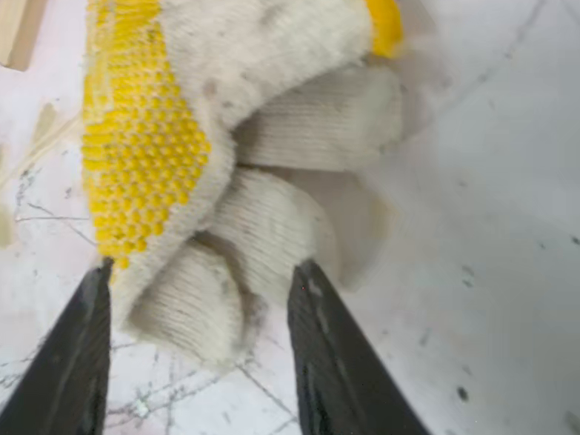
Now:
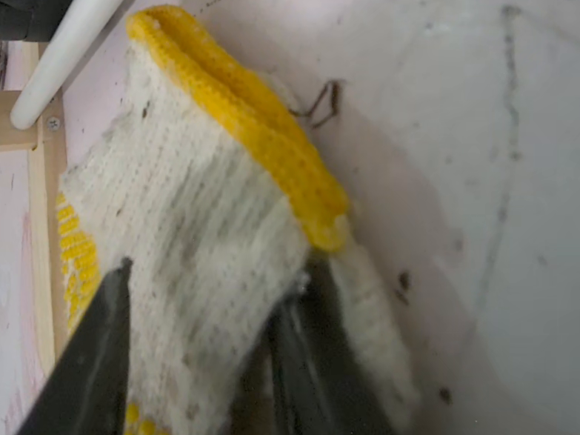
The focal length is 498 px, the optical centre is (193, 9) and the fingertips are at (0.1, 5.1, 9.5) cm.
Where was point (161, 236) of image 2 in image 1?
[246, 3]
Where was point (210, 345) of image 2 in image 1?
[264, 75]
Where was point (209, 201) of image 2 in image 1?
out of view
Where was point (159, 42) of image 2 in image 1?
out of view
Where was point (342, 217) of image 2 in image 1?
[394, 46]
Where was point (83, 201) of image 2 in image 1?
out of view
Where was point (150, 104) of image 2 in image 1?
out of view
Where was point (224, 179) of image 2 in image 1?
out of view
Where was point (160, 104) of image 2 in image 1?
out of view
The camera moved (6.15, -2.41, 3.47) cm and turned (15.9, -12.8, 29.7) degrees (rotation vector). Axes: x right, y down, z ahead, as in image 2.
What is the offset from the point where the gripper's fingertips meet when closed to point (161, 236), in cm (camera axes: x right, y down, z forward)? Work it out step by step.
In image 1: (246, 3)
Lens distortion: small
Corrected for the turn = (246, 3) rotated by (-15.9, 12.8, -29.7) degrees = (388, 83)
Disparity in x = 388 - 161 = 227 px
Pixels from centre = 388 - 193 = 195 px
Depth = (focal length * move right - pixels from centre * move ahead) / disparity = (498 * 6.15 - 195 * 3.47) / 227 = (3062.7 - 676.65) / 227 = 2386.05 / 227 = 10.5 cm
Right of the camera ~ -0.7 cm
Down from the camera ~ 4.5 cm
From the fingertips = (right, down, depth) - fingertips = (-0.7, 4.5, 10.5) - (0.1, 5.1, 9.5) = (-0.8, -0.6, 1.0) cm
Would closing now pinch that exact spot? maybe
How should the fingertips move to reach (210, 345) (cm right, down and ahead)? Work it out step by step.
In image 1: (264, 75)
Lens distortion: small
Corrected for the turn = (264, 75) rotated by (-15.9, 12.8, -29.7) degrees = (454, 146)
Disparity in x = 454 - 210 = 244 px
Pixels from centre = 454 - 193 = 261 px
Depth = (focal length * move right - pixels from centre * move ahead) / disparity = (498 * 6.15 - 261 * 3.47) / 244 = (3062.7 - 905.67) / 244 = 2157.03 / 244 = 8.8 cm
Right of the camera ~ 0.3 cm
Down from the camera ~ 5.6 cm
From the fingertips = (right, down, depth) - fingertips = (0.3, 5.6, 8.8) - (0.1, 5.1, 9.5) = (0.2, 0.5, -0.7) cm
Would closing now pinch that exact spot? yes
